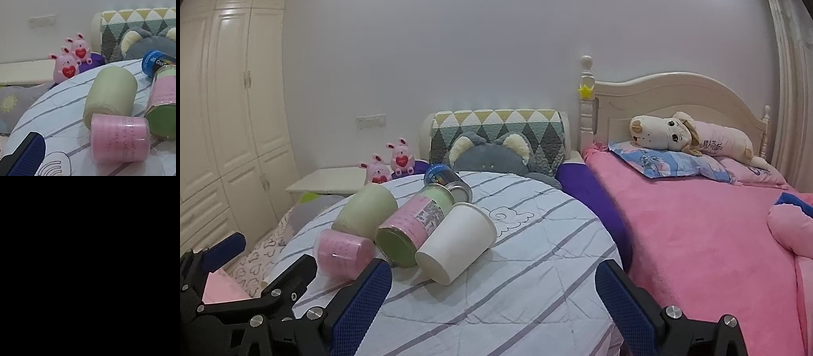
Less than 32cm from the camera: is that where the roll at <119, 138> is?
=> Yes
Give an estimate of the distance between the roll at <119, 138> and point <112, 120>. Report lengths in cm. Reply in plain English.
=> The 3D distance between the roll at <119, 138> and point <112, 120> comes to 2.6cm.
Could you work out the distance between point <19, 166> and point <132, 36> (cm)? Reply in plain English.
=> Point <19, 166> and point <132, 36> are 101.9cm apart.
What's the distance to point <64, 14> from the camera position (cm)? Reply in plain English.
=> The camera is separated from point <64, 14> by 136.1cm.
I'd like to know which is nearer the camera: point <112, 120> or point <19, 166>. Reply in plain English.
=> Of point <112, 120> and point <19, 166>, the lower depth value goes to point <19, 166>.
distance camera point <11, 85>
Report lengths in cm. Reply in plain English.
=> Along the camera's viewing axis, point <11, 85> is 131.1cm out.
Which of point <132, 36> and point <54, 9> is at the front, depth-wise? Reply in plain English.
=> Between point <132, 36> and point <54, 9>, the one more in the foreground is point <132, 36>.
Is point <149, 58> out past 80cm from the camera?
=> No
